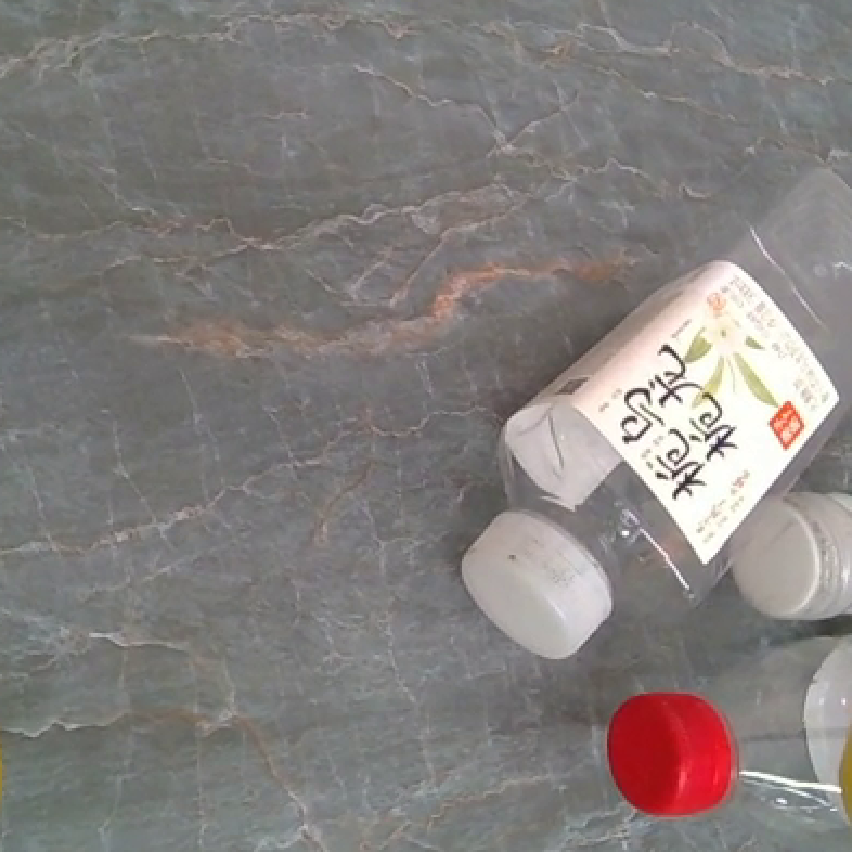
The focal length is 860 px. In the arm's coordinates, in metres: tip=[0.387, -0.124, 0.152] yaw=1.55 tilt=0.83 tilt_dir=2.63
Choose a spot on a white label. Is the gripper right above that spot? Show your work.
White label: at (714, 395)
Going straight down, the gripper lands at: (172, 686)
Gap right in the image ≈ 0.138 m
Gap up in the image ≈ 0.079 m
Image right, in the arm's axes = (cos(yaw), sin(yaw)) = (cos(1.55), sin(1.55)) = (0.021, 1.000)
Image up, in the arm's axes = (-sin(yaw), cos(yaw)) = (-1.000, 0.021)
Move = gap right * image right + gap up * image up = 0.138 * (0.021, 1.000) + 0.079 * (-1.000, 0.021) = (-0.076, 0.140) m
Target = tip + move = (0.387, -0.124) + (-0.076, 0.140) = (0.311, 0.016) m
Length of the move = sqrt((-0.076)^2 + 0.140^2) = 0.159 m
Lined up (within 0.02 m)? 0.159 >= 0.02, so no
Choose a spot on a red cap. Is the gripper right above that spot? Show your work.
Red cap: at (670, 753)
Going straight down, the gripper lands at: (172, 686)
Gap right in the image ≈ 0.118 m
Gap up in the image ≈ -0.019 m
Image right, in the arm's axes = (cos(yaw), sin(yaw)) = (cos(1.55), sin(1.55)) = (0.021, 1.000)
Image up, in the arm's axes = (-sin(yaw), cos(yaw)) = (-1.000, 0.021)
Move = gap right * image right + gap up * image up = 0.118 * (0.021, 1.000) + (-0.019) * (-1.000, 0.021) = (0.021, 0.118) m
Target = tip + move = (0.387, -0.124) + (0.021, 0.118) = (0.408, -0.006) m
Length of the move = sqrt(0.021^2 + 0.118^2) = 0.120 m
Lined up (within 0.02 m)? 0.120 >= 0.02, so no
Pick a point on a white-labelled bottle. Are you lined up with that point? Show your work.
White-labelled bottle: at (777, 332)
Going straight down, the gripper lands at: (172, 686)
Gap right in the image ≈ 0.165 m
Gap up in the image ≈ 0.101 m
Image right, in the arm's axes = (cos(yaw), sin(yaw)) = (cos(1.55), sin(1.55)) = (0.021, 1.000)
Image up, in the arm's axes = (-sin(yaw), cos(yaw)) = (-1.000, 0.021)
Move = gap right * image right + gap up * image up = 0.165 * (0.021, 1.000) + 0.101 * (-1.000, 0.021) = (-0.098, 0.167) m
Target = tip + move = (0.387, -0.124) + (-0.098, 0.167) = (0.289, 0.043) m
Length of the move = sqrt((-0.098)^2 + 0.167^2) = 0.194 m
Lined up (within 0.02 m)? 0.194 >= 0.02, so no
